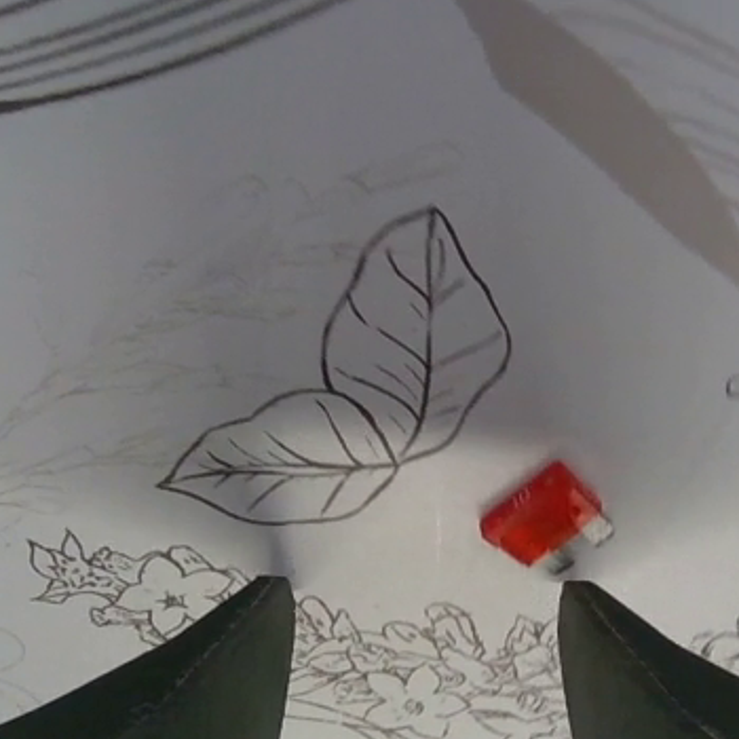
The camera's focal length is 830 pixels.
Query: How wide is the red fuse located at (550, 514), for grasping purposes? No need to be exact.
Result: 2cm
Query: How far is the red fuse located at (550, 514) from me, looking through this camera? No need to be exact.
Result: 15cm
